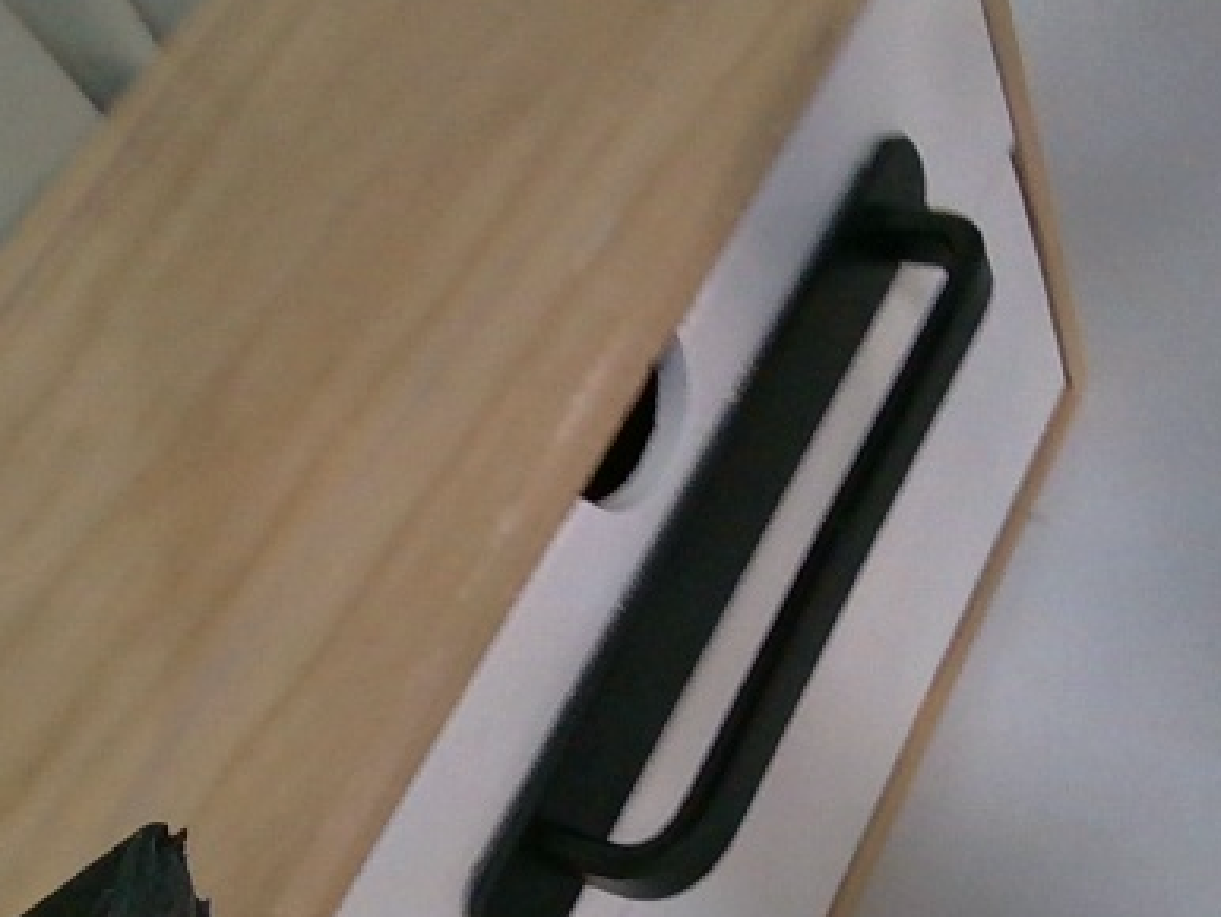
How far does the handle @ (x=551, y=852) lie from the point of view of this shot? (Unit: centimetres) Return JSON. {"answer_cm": 23.2}
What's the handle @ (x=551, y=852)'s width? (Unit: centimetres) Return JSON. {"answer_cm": 3.7}
